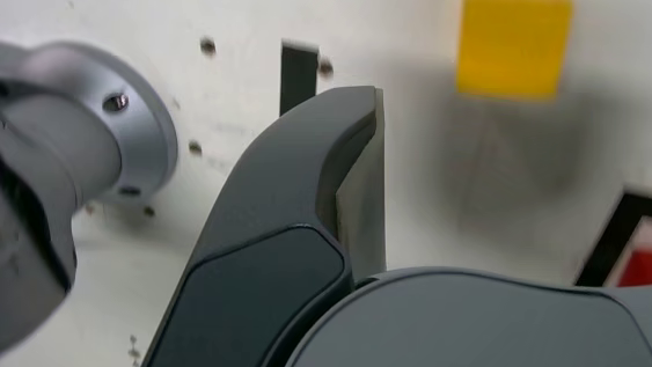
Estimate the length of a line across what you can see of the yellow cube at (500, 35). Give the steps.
Real span ≈ 3.8 cm
Endpoints: (461, 31), (565, 42)
Span in the image = sqrt((565 - 461)^2 + (42 - 31)^2) = 105 px
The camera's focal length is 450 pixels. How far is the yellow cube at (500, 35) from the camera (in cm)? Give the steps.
Distance from the camera = focal length * real span / span in the image = 450 * 3.8 / 105 = 16.3 cm
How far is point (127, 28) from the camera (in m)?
0.242
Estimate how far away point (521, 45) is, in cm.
17.0
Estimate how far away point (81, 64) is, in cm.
24.4
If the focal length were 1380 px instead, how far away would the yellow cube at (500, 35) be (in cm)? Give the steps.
Distance from the camera = focal length * real span / span in the image = 1380 * 3.8 / 105 = 49.9 cm
